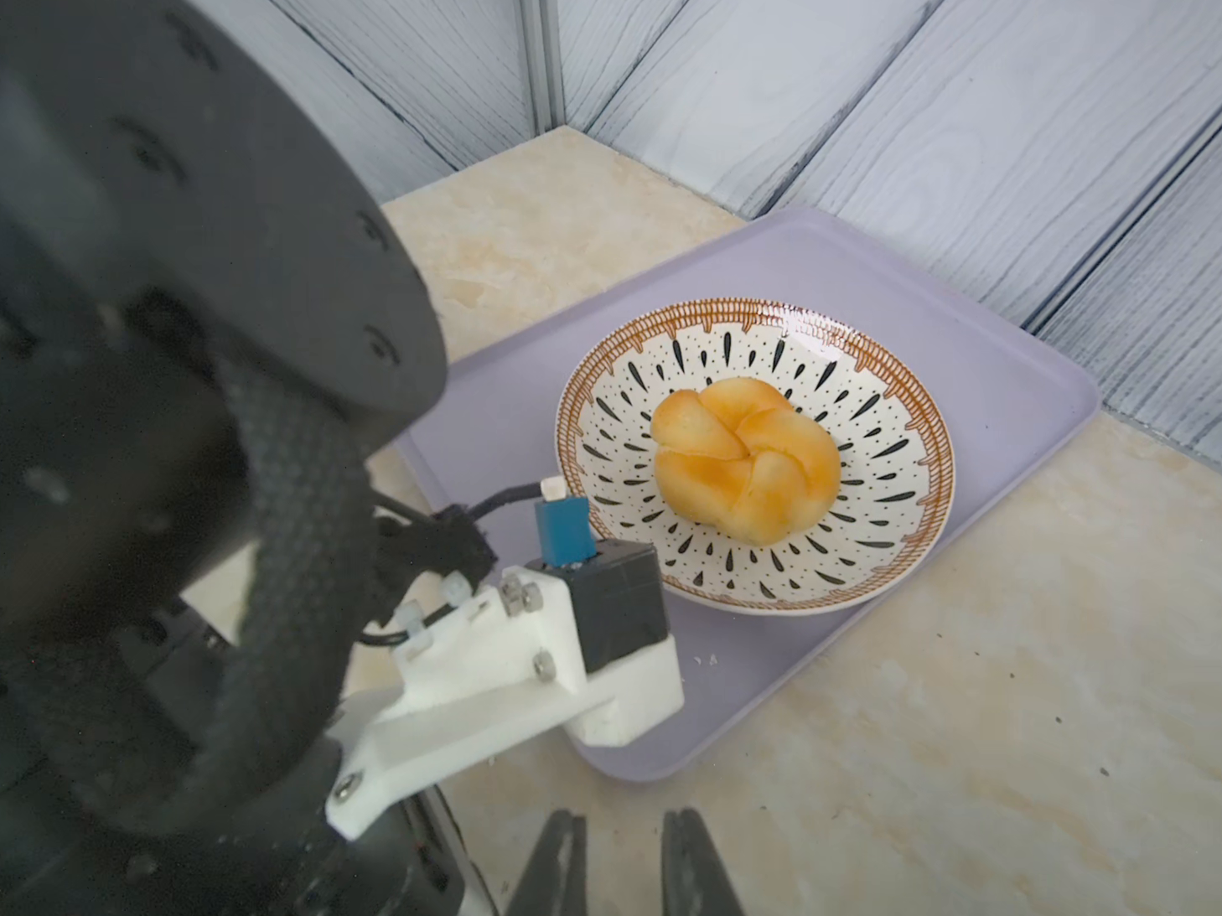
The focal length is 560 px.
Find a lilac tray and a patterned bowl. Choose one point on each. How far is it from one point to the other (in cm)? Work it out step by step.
Lilac tray: pixel (1013, 396), depth ≈ 34.1 cm
Patterned bowl: pixel (690, 344), depth ≈ 33.8 cm
Difference in the image plane ≈ 19.9 cm
Depth difference = 34.1 − 33.8 = 0.3 cm
Straight-line distance = √(difference in the image plane² + depth difference²) = √(19.9² + 0.3²) = 19.9 cm
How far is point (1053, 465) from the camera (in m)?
0.32
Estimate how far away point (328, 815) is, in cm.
10.1
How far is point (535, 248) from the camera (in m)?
0.44
